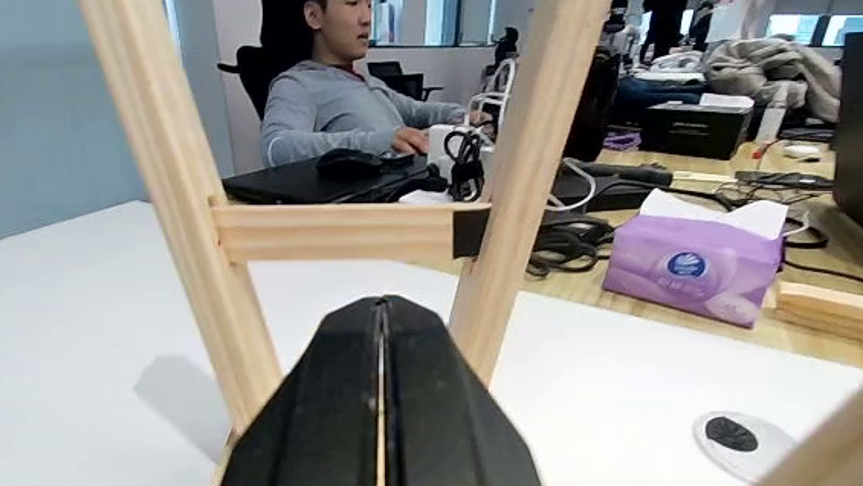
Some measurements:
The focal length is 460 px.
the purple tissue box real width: 8.0 cm.
